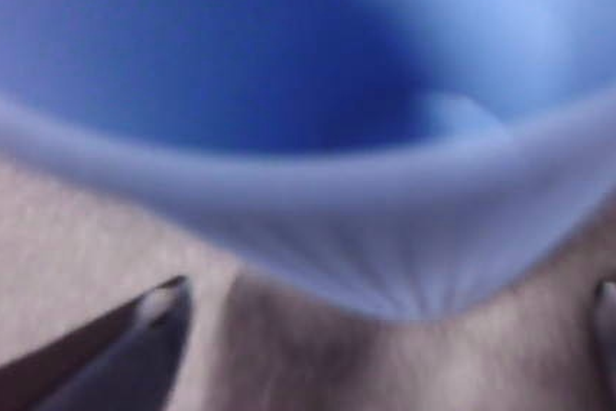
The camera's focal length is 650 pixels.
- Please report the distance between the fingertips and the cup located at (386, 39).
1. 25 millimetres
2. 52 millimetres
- 2.
